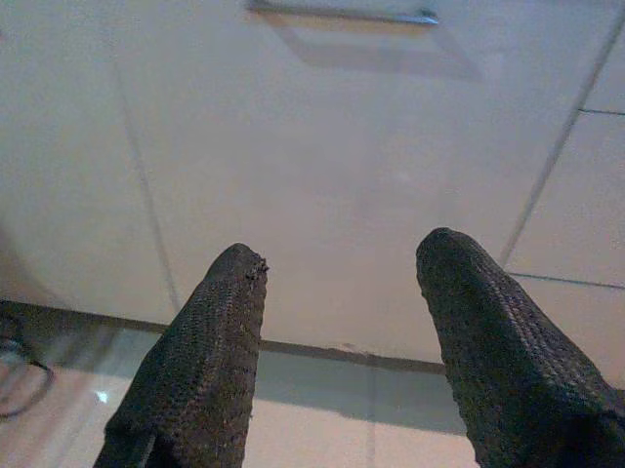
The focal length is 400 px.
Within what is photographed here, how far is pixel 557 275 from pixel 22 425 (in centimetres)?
92.8

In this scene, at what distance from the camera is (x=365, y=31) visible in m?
0.389

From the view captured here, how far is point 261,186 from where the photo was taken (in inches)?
20.97

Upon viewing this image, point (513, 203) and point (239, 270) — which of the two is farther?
point (513, 203)

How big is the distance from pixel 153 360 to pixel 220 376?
0.44 inches

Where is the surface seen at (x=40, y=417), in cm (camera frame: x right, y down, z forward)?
(-50.3, 33.7, 72.3)

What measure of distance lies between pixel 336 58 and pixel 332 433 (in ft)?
2.051

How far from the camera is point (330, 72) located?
42.0 cm

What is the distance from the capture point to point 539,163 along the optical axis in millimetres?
461

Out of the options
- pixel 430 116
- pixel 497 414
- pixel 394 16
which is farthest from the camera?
pixel 430 116

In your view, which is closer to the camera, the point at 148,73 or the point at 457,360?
the point at 457,360

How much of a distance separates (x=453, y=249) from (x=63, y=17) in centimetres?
50.4

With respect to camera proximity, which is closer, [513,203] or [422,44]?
[422,44]

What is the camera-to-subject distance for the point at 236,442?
0.236ft

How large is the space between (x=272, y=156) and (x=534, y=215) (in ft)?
1.123

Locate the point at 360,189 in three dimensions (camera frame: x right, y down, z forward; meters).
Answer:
(0.058, -0.056, 0.514)

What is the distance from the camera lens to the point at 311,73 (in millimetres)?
423

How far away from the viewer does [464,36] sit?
0.384 meters

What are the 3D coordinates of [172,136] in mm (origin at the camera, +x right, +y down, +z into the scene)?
(-181, -122, 501)

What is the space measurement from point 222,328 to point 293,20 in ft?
1.288

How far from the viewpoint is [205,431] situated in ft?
0.197

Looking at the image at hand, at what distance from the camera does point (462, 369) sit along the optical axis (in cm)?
7.8

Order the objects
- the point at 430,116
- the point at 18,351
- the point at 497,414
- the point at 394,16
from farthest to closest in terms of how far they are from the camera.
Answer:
the point at 18,351
the point at 430,116
the point at 394,16
the point at 497,414
